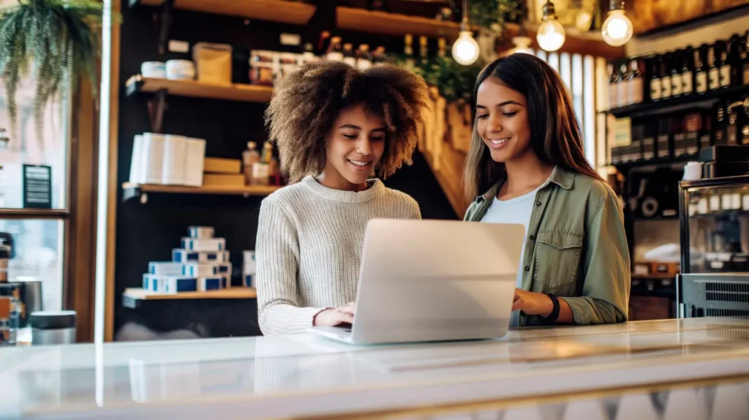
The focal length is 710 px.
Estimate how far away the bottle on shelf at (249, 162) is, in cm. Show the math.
Edges: (250, 140), (250, 184)
Actual span ≈ 22.9 cm
Span in pixels = 184 - 140 = 44 px
Depth = focal length × actual span / span in pixels = 710 × 22.9 / 44 = 369.5 cm
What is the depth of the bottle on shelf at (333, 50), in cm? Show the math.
Edges: (334, 36), (334, 60)
Actual span ≈ 13.5 cm
Span in pixels = 60 - 36 = 24 px
Depth = focal length × actual span / span in pixels = 710 × 13.5 / 24 = 399.4 cm
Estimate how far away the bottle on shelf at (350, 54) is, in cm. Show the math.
Edges: (349, 43), (349, 65)
Actual span ≈ 12.3 cm
Span in pixels = 65 - 43 = 22 px
Depth = focal length × actual span / span in pixels = 710 × 12.3 / 22 = 397.0 cm
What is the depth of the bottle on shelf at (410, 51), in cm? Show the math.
Edges: (407, 33), (410, 68)
Actual span ≈ 20.8 cm
Span in pixels = √((410 - 407)² + (68 - 33)²) = 35 px
Depth = focal length × actual span / span in pixels = 710 × 20.8 / 35 = 421.9 cm
